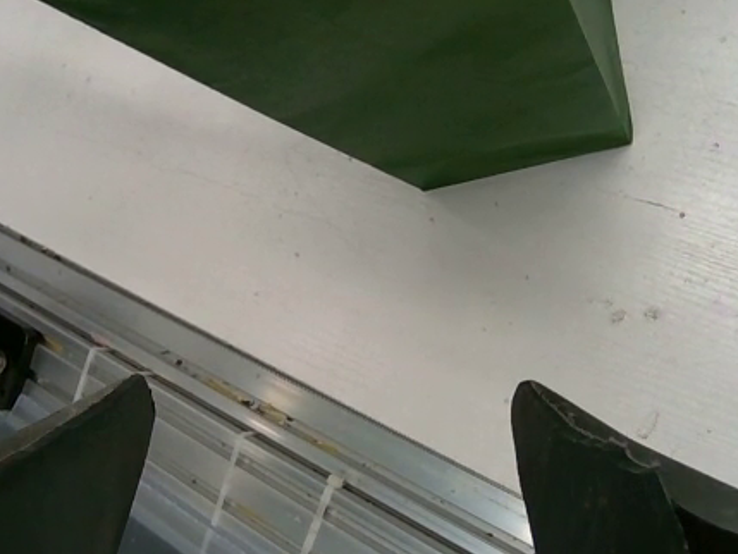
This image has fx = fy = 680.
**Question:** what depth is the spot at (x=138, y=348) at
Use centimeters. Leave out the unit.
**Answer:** 46.8

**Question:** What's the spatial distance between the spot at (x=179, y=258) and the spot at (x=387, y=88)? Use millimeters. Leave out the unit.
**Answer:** 262

